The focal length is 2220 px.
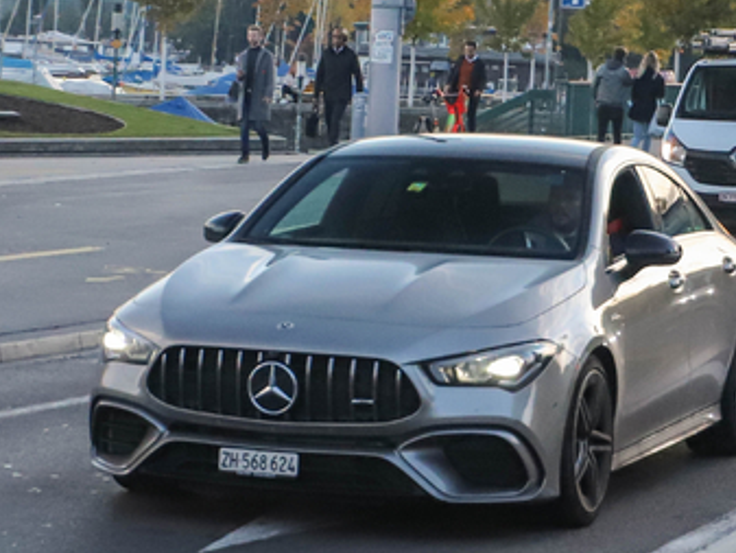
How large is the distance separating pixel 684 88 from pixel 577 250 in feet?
49.7

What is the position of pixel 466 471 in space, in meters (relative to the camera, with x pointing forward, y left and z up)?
(7.91, -0.35, -0.69)

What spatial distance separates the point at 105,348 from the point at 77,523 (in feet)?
2.15

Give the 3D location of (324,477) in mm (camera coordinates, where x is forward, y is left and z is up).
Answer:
(7840, 154, -708)

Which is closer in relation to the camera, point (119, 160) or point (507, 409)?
point (507, 409)

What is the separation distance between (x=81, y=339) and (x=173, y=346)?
5.56 m

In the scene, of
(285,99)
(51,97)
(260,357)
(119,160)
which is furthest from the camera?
(285,99)

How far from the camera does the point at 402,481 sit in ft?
25.7

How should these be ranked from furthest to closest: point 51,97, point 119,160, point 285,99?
point 285,99 → point 51,97 → point 119,160

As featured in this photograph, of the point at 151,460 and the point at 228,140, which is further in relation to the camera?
the point at 228,140

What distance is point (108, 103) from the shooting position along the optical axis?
152ft

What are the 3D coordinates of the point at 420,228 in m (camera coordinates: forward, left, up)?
(9.06, -0.21, 0.20)

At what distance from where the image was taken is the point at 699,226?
10258 millimetres

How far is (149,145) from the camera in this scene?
3718cm

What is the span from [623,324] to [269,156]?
28083 mm

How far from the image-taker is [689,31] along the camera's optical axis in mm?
56747

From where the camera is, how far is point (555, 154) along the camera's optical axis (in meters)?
9.37

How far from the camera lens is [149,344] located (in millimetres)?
8082

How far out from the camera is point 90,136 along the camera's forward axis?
37.4 m

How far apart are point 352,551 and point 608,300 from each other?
60.9 inches

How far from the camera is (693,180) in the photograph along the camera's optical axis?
2306cm

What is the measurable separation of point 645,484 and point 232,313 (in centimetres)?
226

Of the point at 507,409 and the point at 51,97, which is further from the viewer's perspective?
the point at 51,97
